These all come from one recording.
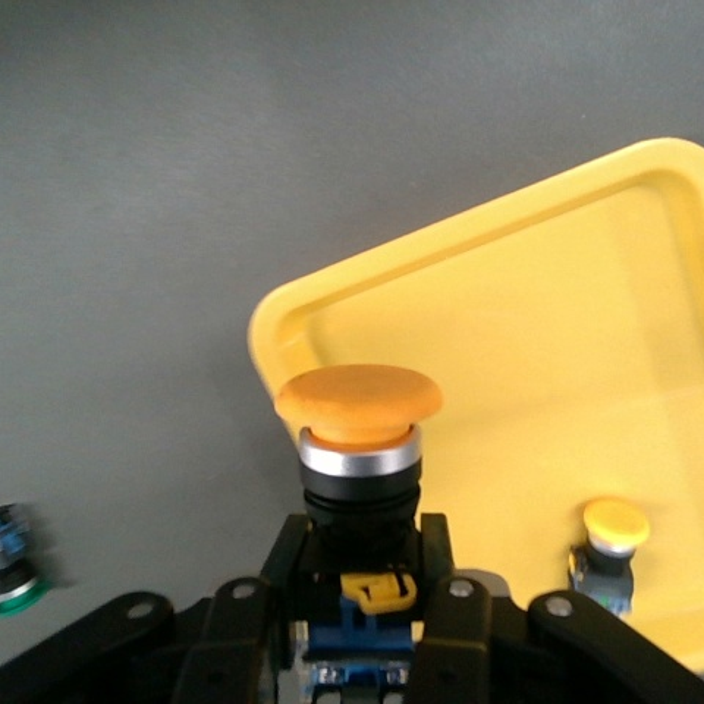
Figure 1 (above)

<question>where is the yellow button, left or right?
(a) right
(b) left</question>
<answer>(a) right</answer>
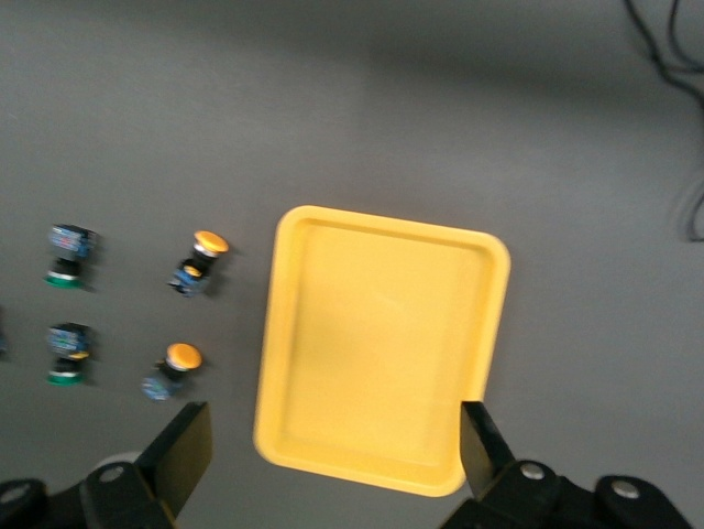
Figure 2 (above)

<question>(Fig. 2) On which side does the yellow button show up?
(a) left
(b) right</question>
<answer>(a) left</answer>
